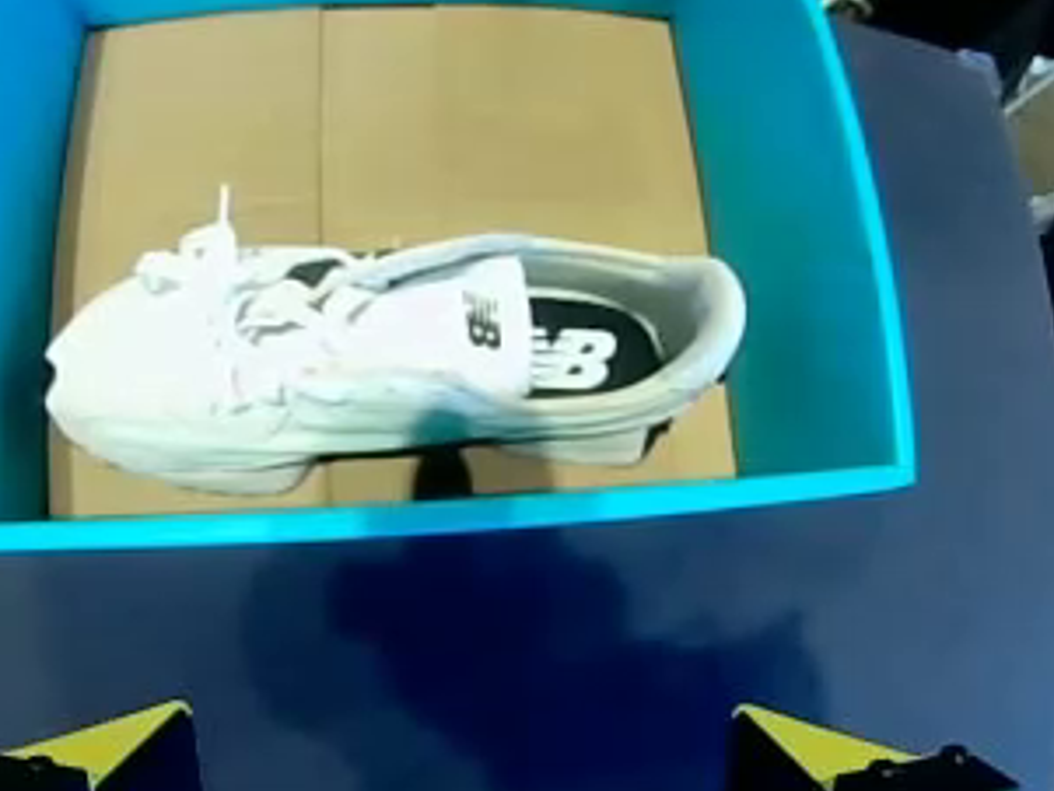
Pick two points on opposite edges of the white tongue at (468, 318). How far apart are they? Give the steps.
Real span ≈ 5.8 cm
Opposite edges: (373, 302), (532, 330)
Apparent span = sqrt((532 - 373)^2 + (330 - 302)^2) = 161 px
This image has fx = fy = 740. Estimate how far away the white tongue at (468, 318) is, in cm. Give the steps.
Distance = focal length * real span / apparent span = 740 * 5.8 / 161 = 26.7 cm
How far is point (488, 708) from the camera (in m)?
0.351
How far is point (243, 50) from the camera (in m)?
0.355
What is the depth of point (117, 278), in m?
0.338
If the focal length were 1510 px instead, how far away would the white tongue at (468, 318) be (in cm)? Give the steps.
Distance = focal length * real span / apparent span = 1510 * 5.8 / 161 = 54.4 cm
